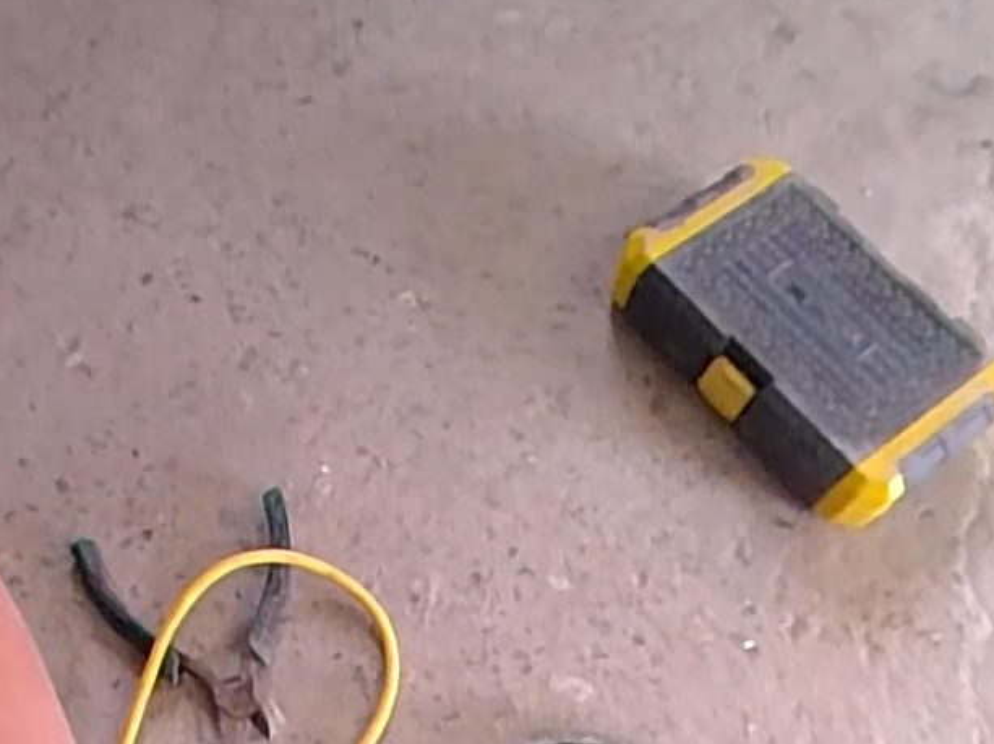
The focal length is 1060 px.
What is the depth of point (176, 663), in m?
0.630
